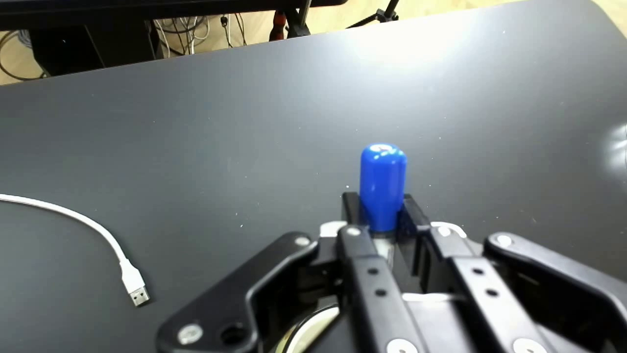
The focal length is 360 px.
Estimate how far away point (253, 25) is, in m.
1.437
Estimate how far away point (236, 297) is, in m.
0.093
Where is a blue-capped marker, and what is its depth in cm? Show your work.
Pixel: (384, 158)
Endpoints: (380, 231), (384, 143)
Apparent size = √((384 − 380)² + (231 − 143)²) = 88 px
Real size ≈ 3.8 cm
Distance from the camera = focal length × real size ÷ apparent size = 360 × 3.8 ÷ 88 = 15.5 cm
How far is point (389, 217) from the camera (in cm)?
15.6
